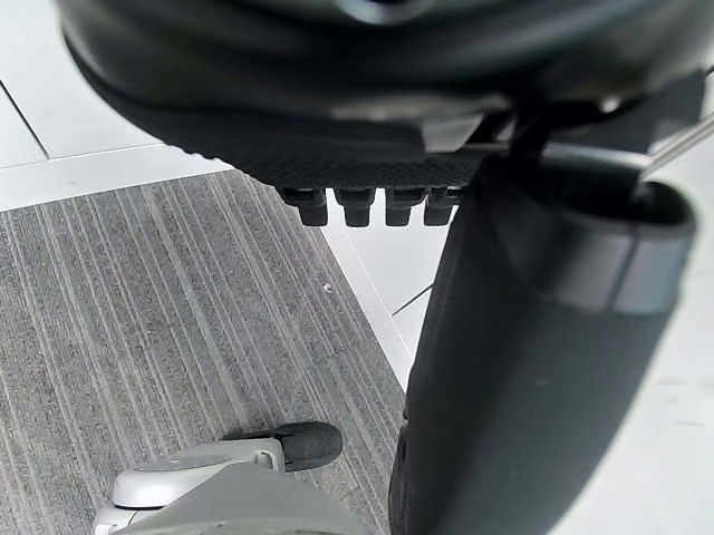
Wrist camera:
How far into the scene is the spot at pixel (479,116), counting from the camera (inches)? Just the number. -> 1.8
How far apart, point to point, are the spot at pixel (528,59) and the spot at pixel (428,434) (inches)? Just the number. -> 2.4
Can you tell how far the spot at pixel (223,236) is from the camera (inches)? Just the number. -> 26.2
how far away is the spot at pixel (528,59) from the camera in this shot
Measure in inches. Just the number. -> 1.6
